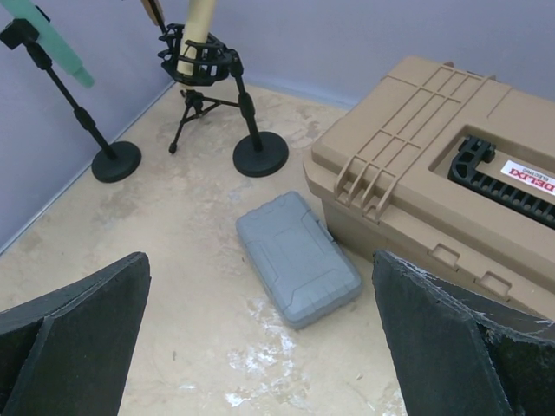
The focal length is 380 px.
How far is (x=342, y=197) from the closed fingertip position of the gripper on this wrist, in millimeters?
302

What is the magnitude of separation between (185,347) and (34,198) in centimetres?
50.9

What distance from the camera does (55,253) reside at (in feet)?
2.26

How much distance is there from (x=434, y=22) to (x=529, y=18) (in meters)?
0.12

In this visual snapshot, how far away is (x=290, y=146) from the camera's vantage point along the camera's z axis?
2.438 feet

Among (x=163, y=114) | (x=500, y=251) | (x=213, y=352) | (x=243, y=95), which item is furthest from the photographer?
(x=163, y=114)

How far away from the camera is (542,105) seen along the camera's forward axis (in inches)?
16.38

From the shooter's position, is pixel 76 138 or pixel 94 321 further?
pixel 76 138

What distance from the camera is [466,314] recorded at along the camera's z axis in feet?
0.28

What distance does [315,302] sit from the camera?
0.51 metres

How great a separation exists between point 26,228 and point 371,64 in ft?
2.46

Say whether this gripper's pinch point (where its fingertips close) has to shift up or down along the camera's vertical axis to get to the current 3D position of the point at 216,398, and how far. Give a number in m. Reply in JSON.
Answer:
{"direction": "down", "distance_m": 0.229}

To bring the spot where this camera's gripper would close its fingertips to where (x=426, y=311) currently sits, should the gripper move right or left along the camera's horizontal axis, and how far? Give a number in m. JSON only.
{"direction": "right", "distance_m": 0.048}

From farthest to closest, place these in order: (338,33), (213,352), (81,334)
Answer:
(338,33)
(213,352)
(81,334)

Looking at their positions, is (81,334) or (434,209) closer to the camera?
(81,334)

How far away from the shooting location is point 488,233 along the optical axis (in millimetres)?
345

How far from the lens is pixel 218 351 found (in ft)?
1.76

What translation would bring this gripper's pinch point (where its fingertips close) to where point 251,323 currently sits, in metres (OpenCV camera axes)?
(-0.030, 0.142, 0.404)

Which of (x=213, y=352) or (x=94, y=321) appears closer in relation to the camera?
(x=94, y=321)

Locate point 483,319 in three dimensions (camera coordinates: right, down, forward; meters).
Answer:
(0.044, 0.024, 0.081)

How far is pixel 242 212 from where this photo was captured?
0.67 m

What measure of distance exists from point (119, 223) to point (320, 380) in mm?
460

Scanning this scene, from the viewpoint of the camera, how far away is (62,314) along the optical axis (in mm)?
81

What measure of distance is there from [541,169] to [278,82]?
589mm

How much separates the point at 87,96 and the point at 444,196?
76.5cm

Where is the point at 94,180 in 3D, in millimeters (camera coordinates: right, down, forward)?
(-390, -58, 782)

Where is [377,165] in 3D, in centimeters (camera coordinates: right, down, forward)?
(10.5, -4.4, 40.2)
